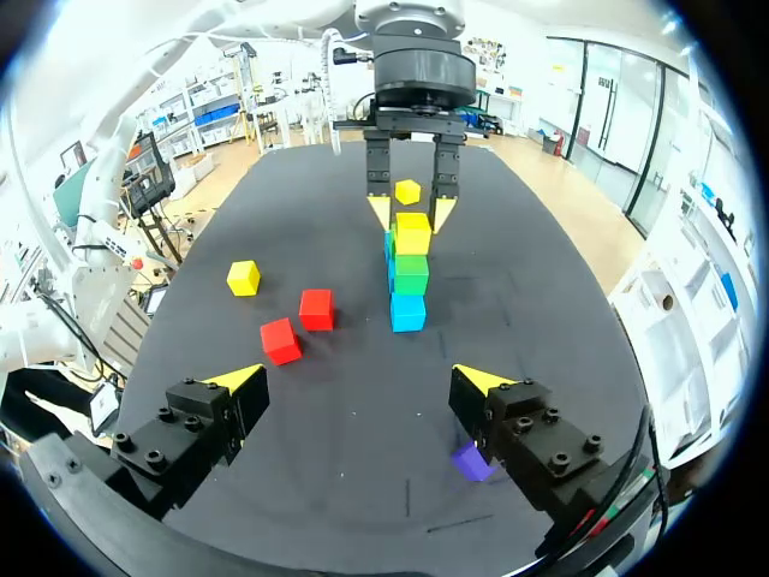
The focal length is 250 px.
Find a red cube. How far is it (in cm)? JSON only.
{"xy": [316, 307], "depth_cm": 24.2}
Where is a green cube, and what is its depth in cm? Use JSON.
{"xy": [412, 271], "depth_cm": 22.9}
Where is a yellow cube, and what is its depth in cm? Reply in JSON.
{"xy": [244, 275], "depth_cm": 27.2}
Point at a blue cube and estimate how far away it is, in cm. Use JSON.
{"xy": [406, 307], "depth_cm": 23.8}
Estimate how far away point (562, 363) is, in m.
0.211
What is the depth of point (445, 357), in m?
0.233
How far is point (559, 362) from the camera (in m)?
0.212
